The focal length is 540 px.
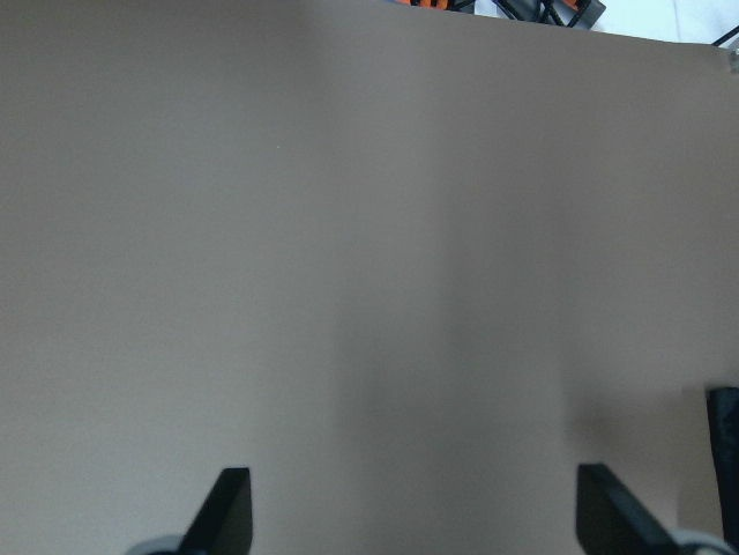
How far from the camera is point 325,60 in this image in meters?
0.439

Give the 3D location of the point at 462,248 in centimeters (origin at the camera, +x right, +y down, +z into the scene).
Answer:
(7.0, -2.4, 40.3)

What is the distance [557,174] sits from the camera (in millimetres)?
436

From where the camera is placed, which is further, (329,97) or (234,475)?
(329,97)

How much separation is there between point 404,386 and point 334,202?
145 mm

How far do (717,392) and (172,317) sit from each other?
0.384m

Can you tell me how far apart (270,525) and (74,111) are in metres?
0.325

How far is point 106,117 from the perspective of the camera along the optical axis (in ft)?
1.310

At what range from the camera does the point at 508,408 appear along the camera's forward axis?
0.364m

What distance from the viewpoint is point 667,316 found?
0.404m

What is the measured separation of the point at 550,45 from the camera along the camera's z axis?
0.476 m

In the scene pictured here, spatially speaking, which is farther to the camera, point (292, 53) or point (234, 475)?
point (292, 53)

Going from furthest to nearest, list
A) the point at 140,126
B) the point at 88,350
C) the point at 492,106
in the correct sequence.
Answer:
the point at 492,106 > the point at 140,126 > the point at 88,350

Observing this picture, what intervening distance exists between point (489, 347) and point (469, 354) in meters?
0.016

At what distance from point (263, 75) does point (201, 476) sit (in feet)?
0.990

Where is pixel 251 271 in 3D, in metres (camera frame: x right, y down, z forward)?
(-0.083, -0.006, 0.378)

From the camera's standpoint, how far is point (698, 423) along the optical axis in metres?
0.375

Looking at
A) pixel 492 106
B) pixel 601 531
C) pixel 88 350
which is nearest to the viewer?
pixel 601 531

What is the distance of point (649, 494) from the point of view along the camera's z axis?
353 mm

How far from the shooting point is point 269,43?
0.438 meters

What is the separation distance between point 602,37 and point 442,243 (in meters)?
0.266

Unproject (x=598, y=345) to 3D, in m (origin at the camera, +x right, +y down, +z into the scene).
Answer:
(0.166, 0.047, 0.389)

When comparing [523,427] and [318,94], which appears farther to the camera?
[318,94]
